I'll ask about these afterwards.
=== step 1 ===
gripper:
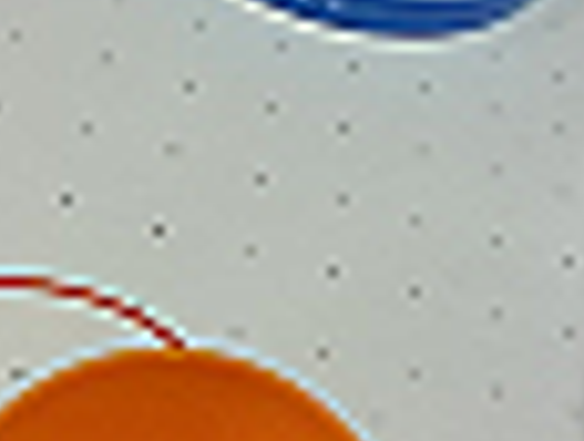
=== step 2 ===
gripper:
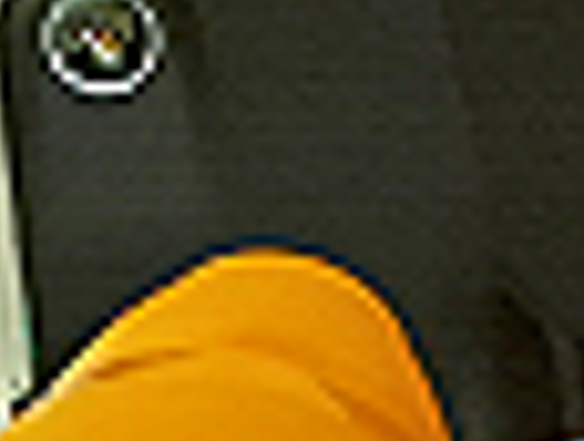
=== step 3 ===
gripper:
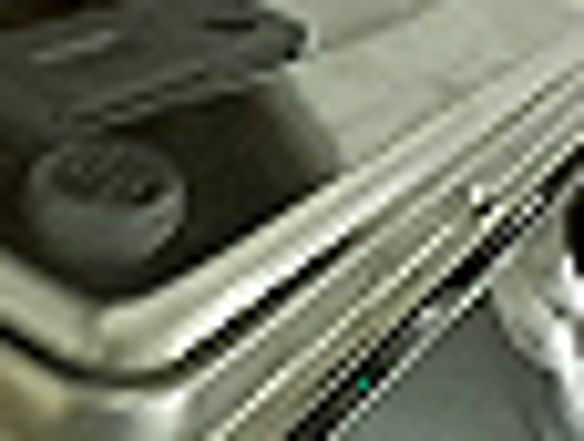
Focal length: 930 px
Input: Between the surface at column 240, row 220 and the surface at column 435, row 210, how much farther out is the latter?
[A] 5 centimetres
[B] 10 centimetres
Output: [B]
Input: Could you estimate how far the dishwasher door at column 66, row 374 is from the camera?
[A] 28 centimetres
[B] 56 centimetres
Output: [A]
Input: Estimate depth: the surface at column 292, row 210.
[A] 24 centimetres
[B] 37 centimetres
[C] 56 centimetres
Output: [B]
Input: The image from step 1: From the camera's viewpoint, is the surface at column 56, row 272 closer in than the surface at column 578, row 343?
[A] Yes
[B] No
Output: [A]
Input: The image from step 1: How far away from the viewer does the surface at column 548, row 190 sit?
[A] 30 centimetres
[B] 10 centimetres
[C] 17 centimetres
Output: [A]
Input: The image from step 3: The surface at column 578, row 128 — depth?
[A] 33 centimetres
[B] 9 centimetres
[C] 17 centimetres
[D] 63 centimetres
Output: [D]
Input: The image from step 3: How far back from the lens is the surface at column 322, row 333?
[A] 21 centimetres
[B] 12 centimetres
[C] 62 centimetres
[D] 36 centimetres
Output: [D]
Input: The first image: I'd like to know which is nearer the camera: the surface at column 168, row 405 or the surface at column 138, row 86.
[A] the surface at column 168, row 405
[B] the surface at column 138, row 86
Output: [A]
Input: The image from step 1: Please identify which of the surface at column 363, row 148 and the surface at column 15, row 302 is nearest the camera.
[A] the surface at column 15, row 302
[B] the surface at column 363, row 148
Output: [A]
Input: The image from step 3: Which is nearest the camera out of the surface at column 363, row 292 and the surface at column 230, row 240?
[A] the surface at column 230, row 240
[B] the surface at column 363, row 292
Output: [A]
